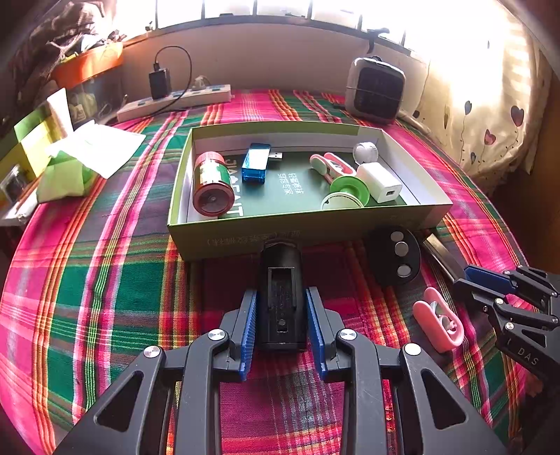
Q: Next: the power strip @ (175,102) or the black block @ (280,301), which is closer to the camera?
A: The black block.
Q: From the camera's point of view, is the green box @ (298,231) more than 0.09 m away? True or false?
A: True.
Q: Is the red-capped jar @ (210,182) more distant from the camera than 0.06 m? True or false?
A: True.
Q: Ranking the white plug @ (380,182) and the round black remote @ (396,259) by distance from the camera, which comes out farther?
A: The white plug.
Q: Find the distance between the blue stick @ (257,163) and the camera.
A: Approximately 0.189 m.
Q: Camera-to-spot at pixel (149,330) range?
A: Approximately 0.107 m.
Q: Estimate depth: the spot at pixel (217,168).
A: Approximately 0.154 m.
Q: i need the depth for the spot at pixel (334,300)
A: Approximately 0.132 m.
